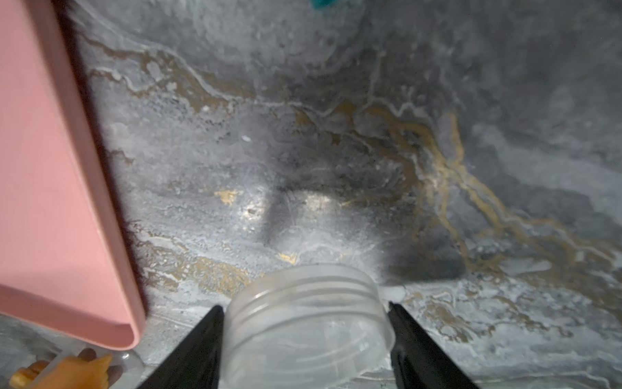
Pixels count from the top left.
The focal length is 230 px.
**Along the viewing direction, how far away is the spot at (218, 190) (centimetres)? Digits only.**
9.9

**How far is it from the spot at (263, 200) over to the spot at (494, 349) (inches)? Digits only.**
5.1

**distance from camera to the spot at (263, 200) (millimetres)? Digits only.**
97

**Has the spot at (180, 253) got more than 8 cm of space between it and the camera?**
Yes

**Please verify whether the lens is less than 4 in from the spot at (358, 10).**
Yes

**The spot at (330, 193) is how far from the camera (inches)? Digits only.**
3.5

